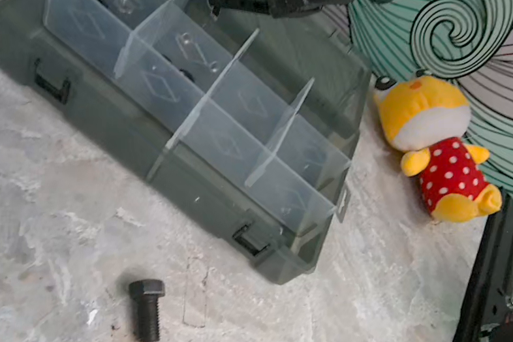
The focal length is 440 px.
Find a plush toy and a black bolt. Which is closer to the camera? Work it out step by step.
Plush toy: pixel (424, 108), depth: about 53.1 cm
Black bolt: pixel (150, 288), depth: about 30.9 cm
Comparison: 30.9 < 53.1
Answer: black bolt
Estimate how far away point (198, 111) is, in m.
0.370
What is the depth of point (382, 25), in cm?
67.1
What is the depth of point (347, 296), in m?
0.433
